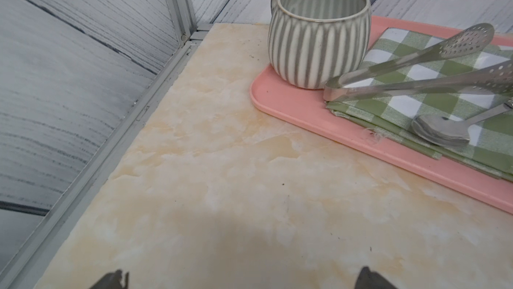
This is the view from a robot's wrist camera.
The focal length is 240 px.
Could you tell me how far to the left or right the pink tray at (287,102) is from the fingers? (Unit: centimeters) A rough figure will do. Maybe 6 centimeters to the right.
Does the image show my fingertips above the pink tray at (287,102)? No.
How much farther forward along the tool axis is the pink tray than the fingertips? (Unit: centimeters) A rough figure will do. Approximately 18 centimeters.
